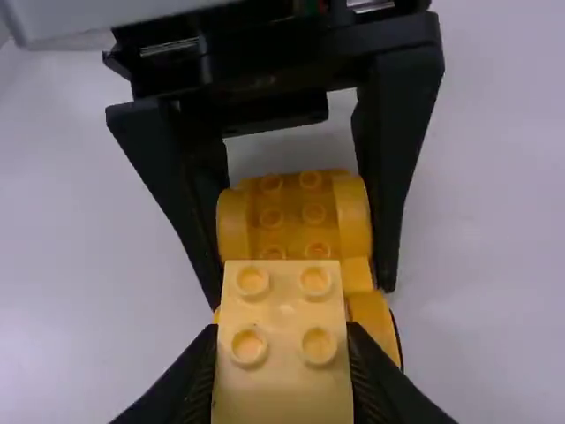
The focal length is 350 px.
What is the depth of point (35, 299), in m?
0.158
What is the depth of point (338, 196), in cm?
12.1
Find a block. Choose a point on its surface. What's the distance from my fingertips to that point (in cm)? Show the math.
Where the fingertips would meet: pixel (286, 343), depth: about 9.5 cm
Block: pixel (283, 357), depth: about 8.2 cm
Ahead = object depth - fingertip depth = 8.2 - 9.5 = -1.3 cm
Right of the fingertips: about -0.1 cm
Down from the fingertips: about -0.1 cm
Distance = sqrt(ahead^2 + right^2 + down^2) = sqrt((-1.3)^2 + (-0.1)^2 + (-0.1)^2) = 1.3 cm
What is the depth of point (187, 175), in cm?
11.0
